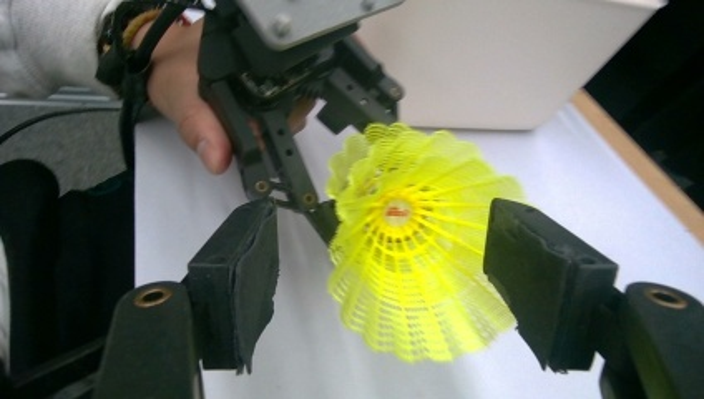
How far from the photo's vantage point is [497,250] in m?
0.09

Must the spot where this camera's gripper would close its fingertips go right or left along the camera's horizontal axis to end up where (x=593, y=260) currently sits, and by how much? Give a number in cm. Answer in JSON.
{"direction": "right", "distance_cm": 3.5}

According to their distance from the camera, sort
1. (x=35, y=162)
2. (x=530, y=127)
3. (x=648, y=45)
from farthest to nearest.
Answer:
(x=648, y=45) > (x=530, y=127) > (x=35, y=162)

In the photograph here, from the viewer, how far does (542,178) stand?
0.36m

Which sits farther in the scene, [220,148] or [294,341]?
[294,341]

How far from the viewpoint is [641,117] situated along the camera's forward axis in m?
1.26

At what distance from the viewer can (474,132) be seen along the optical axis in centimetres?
37.4

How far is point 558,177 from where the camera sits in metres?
0.37

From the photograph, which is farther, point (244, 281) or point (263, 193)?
point (263, 193)

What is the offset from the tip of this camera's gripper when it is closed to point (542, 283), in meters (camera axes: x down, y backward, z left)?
(0.010, 0.040, -0.030)

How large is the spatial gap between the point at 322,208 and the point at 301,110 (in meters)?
0.07

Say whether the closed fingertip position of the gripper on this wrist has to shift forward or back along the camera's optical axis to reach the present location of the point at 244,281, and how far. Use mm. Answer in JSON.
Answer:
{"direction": "back", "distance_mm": 40}

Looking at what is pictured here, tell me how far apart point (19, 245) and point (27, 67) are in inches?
4.65

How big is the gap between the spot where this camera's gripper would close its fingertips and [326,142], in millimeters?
204

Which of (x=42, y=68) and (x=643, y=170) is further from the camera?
(x=643, y=170)

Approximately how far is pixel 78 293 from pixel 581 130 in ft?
1.72

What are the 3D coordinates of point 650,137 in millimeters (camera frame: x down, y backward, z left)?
(-226, -1302, -1086)

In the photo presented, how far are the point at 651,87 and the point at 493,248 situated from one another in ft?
5.00

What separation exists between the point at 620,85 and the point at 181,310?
161.6 centimetres

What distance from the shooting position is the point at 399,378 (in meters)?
0.21

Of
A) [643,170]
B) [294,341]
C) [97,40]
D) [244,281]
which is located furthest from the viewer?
[643,170]

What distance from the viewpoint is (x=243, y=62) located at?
16.2 cm

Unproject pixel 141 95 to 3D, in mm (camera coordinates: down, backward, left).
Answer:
(-69, -239, 139)

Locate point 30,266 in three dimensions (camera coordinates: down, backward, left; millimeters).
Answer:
(43, -229, 205)

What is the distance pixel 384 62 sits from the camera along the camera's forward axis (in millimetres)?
274

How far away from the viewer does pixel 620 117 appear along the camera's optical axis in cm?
131.0

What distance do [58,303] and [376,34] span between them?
0.920ft
